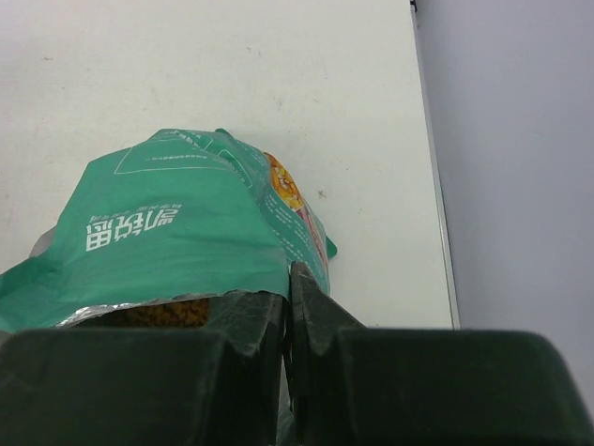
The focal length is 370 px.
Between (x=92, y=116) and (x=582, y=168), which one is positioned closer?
(x=582, y=168)

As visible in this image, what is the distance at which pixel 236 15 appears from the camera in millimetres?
529

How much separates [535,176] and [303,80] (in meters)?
0.331

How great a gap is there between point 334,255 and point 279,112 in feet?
0.703

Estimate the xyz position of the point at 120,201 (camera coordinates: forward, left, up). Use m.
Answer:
(0.154, 0.074, 0.009)

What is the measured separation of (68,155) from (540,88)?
56.9 cm

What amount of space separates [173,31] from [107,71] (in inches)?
4.15

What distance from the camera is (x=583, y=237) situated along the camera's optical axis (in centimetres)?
39.5

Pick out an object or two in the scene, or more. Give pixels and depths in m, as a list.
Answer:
- green pouch wall (175,232): 0.136 m

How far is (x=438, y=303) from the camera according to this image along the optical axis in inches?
20.76

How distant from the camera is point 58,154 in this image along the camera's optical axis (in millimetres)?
436

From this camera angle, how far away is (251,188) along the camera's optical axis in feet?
0.581

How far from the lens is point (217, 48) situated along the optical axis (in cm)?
51.2

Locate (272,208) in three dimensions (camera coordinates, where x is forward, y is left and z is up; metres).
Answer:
(0.176, 0.012, 0.007)

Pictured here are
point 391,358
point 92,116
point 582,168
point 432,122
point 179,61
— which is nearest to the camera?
point 391,358

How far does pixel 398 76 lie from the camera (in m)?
0.580

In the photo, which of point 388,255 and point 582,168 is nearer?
point 582,168

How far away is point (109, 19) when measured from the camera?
0.481 meters
